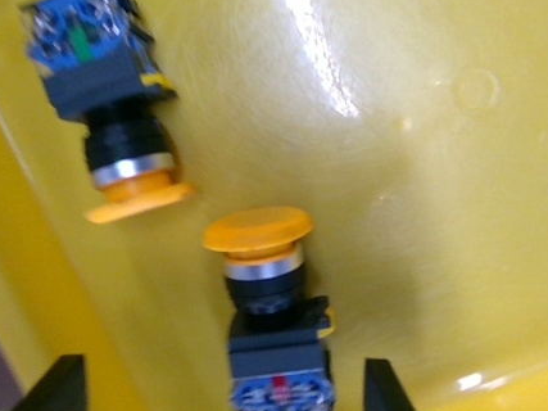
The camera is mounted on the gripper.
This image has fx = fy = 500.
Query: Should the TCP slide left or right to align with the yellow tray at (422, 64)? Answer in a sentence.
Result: To reach the yellow tray, the hand has to go right.
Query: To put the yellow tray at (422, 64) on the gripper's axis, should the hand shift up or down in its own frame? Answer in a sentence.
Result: In the gripper's own frame, the vertical direction toward the yellow tray at (422, 64) is up.
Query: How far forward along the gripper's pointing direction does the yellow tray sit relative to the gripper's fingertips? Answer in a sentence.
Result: The yellow tray lies ahead of the gripper tips, along the gripper axis, by 2.9 cm.
